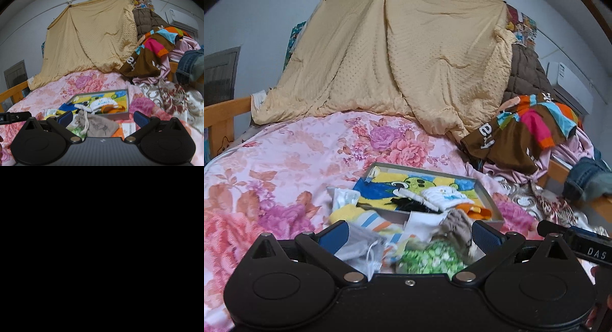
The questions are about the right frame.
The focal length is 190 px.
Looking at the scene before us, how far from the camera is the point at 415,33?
0.874m

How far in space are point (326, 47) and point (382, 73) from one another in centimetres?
39.5

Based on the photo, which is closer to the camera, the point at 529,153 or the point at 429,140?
the point at 529,153

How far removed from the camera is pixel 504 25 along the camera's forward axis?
0.888 meters

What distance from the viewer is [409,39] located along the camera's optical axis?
0.866 m

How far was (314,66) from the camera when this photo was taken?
79.4 cm

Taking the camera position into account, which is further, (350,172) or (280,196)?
(350,172)

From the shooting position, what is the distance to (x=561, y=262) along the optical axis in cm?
5.5

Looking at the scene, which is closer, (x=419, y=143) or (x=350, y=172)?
(x=350, y=172)

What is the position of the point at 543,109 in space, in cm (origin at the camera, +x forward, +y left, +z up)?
(58.9, -52.9, 26.4)

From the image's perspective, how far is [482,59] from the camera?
79.2 cm

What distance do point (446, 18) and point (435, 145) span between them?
90.3 centimetres

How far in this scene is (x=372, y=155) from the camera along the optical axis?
643 millimetres

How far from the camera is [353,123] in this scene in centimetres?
68.0

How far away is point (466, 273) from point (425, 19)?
128.7 centimetres

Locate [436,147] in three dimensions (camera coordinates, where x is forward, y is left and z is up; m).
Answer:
(0.752, -0.104, 0.114)

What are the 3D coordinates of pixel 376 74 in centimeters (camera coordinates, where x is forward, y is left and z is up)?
(81.1, 16.2, 48.8)

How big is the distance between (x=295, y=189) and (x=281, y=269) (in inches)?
13.46

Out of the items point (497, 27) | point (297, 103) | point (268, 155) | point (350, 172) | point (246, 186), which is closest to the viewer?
point (246, 186)

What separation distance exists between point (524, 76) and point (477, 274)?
0.992 meters

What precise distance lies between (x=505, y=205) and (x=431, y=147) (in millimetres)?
371

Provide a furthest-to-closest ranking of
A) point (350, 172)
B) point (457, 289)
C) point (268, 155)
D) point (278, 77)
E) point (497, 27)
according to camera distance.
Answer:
point (278, 77), point (497, 27), point (350, 172), point (268, 155), point (457, 289)

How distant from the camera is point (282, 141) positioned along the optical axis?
421 millimetres
